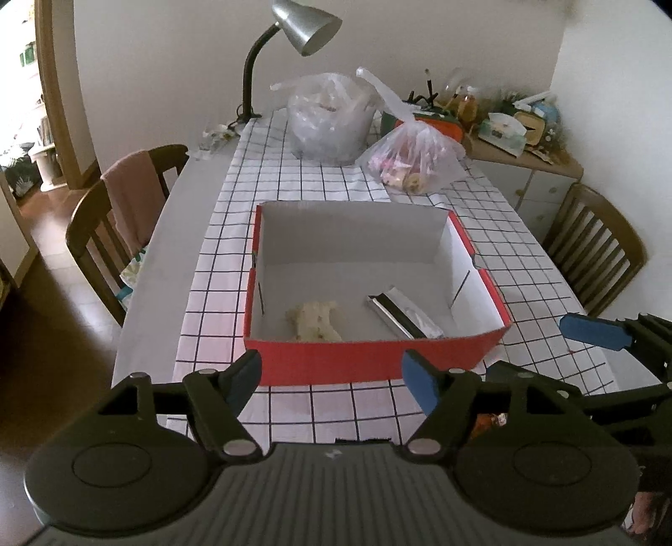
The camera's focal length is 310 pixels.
Roughly how far is pixel <500, 161> from pixel <248, 232> in the actual scene?
Answer:
Estimated: 80.0 cm.
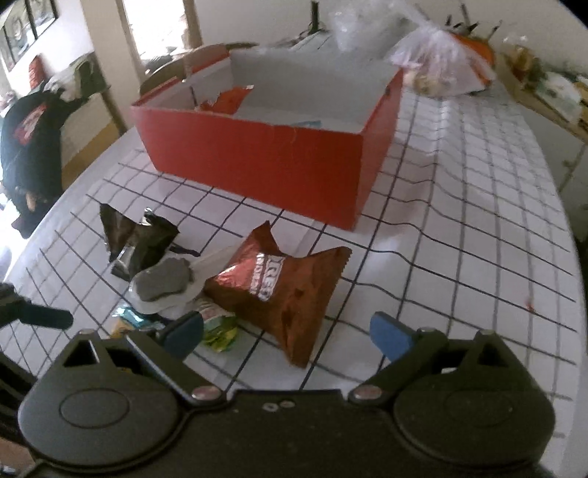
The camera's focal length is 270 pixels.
Roughly how far is pixel <252, 328> from pixel <298, 120> in the actual scene?
Answer:
Estimated: 31.3 cm.
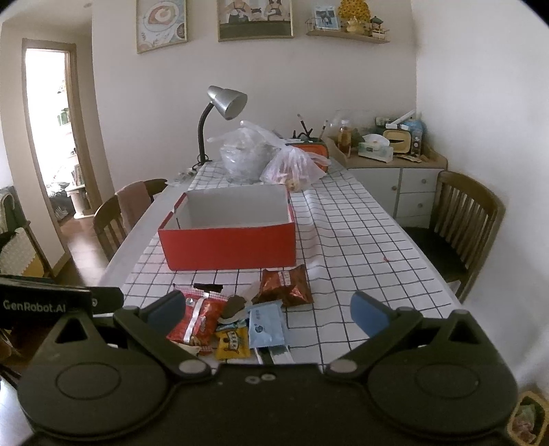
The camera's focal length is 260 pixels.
Roughly how far is pixel <417, 102> from pixel <79, 227> in the actual scene?
Answer:
Estimated: 353.4 cm.
